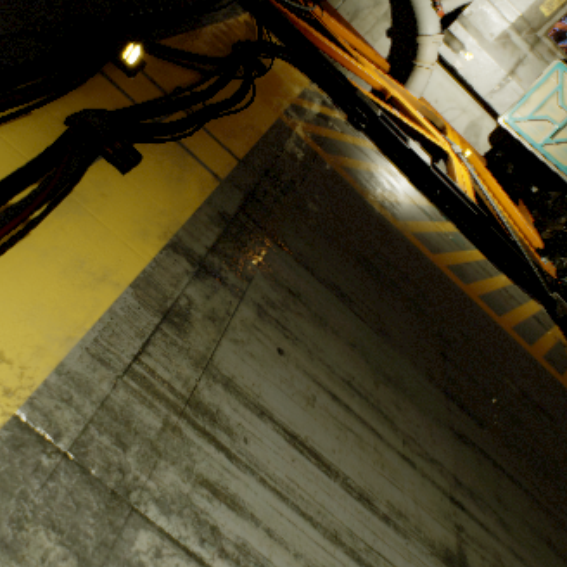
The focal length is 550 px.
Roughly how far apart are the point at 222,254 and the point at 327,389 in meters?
0.91

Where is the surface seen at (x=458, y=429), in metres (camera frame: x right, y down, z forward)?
(1.11, 0.92, 3.65)

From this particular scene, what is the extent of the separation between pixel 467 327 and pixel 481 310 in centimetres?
66

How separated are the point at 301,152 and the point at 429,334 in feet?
6.15

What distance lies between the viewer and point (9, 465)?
1589mm

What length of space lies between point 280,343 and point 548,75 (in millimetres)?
10699

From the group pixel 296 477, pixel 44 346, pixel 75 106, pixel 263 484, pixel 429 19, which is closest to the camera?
pixel 44 346

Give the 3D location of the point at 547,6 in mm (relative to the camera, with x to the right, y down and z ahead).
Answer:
(5159, -5480, 10950)

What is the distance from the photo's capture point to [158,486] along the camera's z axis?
1.89 m

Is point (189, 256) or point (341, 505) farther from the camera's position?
point (189, 256)

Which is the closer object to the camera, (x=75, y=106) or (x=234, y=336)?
(x=234, y=336)

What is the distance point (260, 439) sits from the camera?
2361mm

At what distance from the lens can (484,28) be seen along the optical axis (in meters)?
11.1

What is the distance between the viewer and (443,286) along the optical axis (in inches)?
204

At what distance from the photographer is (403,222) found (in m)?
5.57

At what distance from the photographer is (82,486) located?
1.70 m

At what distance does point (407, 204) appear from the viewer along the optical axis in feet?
19.8

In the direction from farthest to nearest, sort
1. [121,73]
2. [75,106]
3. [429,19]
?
[429,19]
[121,73]
[75,106]

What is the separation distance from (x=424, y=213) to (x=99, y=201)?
447cm

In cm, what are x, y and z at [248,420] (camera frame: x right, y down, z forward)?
(-16, 58, 238)

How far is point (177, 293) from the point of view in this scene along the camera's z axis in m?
2.55

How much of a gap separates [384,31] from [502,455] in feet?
33.8
